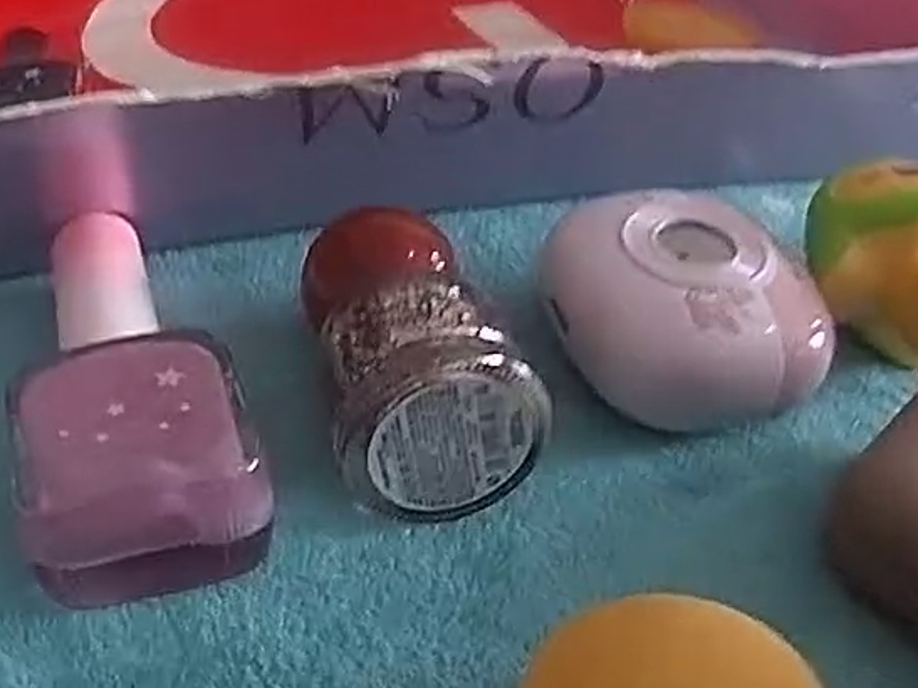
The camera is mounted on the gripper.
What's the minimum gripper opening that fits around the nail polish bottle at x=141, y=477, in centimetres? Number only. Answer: 3.2
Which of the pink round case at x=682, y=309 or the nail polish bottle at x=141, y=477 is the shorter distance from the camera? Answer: nail polish bottle
